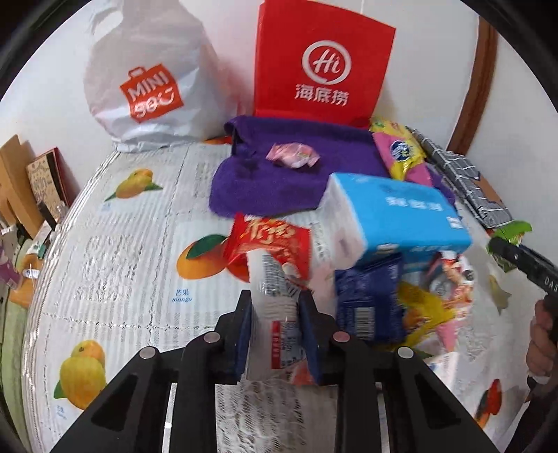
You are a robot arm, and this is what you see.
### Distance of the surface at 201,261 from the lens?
178mm

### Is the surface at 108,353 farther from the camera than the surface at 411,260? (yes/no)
no

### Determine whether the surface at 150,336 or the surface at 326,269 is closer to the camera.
the surface at 150,336

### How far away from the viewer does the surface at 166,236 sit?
190mm

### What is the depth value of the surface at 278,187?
197mm

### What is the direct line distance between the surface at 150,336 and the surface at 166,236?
98mm

